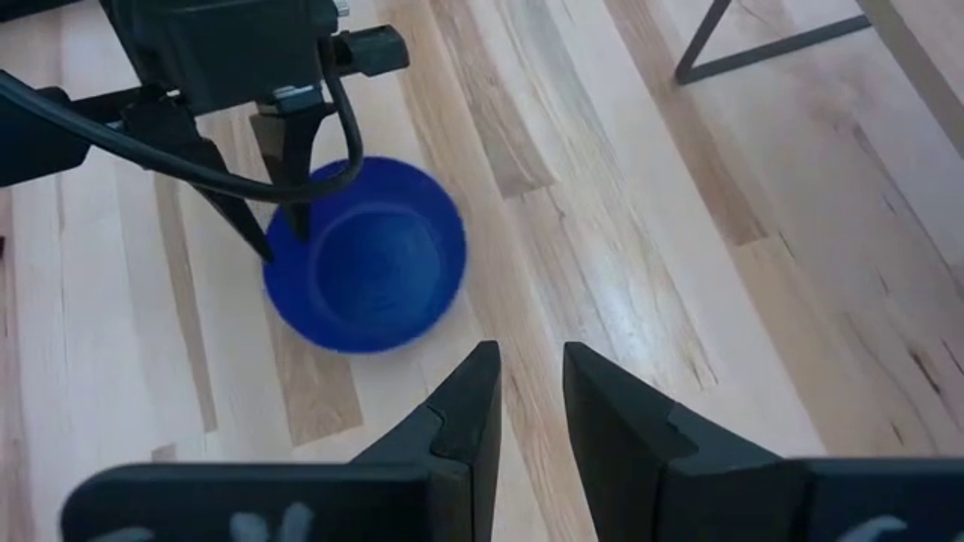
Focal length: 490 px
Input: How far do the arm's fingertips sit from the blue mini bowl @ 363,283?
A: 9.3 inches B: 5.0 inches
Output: A: 9.3 inches
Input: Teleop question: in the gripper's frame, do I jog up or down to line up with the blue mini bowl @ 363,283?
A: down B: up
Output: A: down
